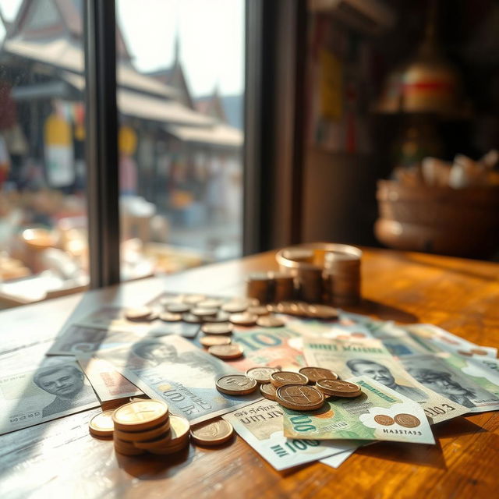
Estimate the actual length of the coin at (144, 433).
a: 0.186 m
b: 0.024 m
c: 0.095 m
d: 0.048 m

b

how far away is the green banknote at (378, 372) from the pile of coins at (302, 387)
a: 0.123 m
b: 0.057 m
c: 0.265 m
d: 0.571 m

b

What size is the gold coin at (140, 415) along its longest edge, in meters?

0.025 m

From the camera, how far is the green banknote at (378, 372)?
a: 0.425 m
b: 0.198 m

a

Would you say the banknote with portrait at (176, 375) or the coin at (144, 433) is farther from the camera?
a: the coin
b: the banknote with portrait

b

